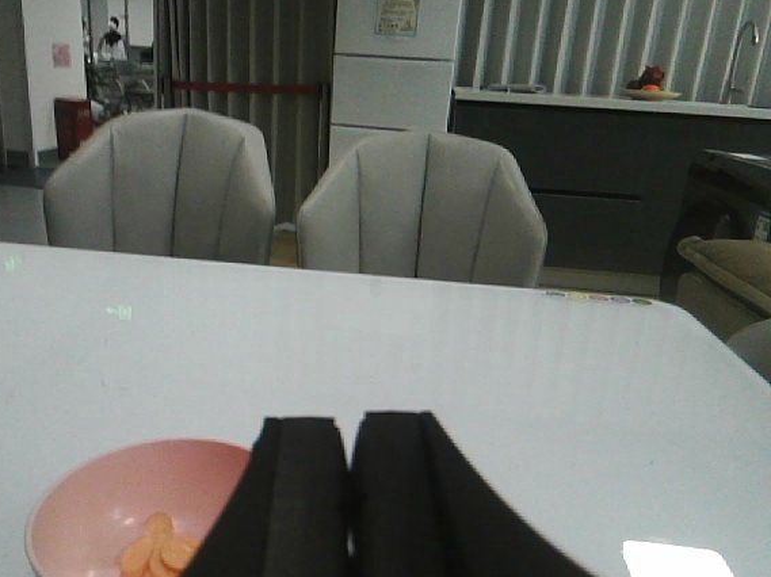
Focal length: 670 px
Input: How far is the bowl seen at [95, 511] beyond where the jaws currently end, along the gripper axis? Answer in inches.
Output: 8.0 inches
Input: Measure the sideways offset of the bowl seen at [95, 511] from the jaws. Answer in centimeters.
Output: left: 13.6 centimeters
